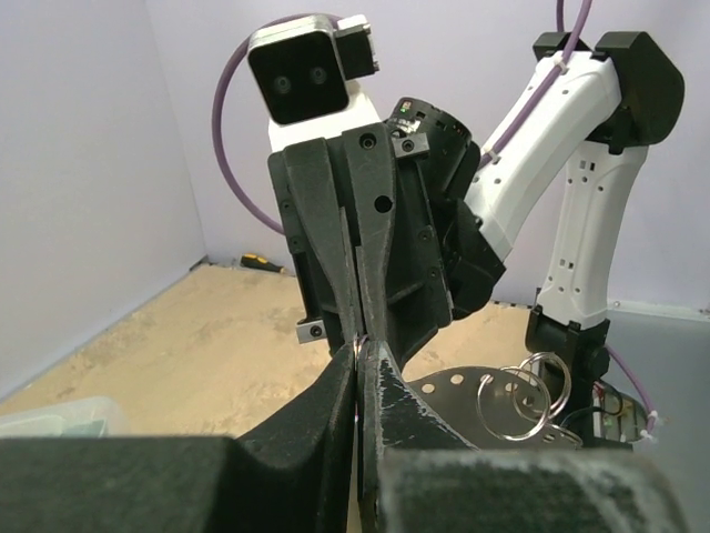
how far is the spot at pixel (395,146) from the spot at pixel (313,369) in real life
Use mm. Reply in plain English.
The spot at pixel (313,369) and the spot at pixel (395,146) sit about 533 mm from each other.

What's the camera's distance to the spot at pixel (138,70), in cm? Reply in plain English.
The depth of the spot at pixel (138,70) is 90.6 cm.

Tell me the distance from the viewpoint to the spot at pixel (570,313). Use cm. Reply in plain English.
The camera is separated from the spot at pixel (570,313) by 49.0 cm.

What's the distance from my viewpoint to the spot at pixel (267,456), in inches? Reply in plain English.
The camera is separated from the spot at pixel (267,456) by 2.7 in.

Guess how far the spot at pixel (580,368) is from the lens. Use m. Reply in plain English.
The spot at pixel (580,368) has a depth from the camera of 0.502 m.

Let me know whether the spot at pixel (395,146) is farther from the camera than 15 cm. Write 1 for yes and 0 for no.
1

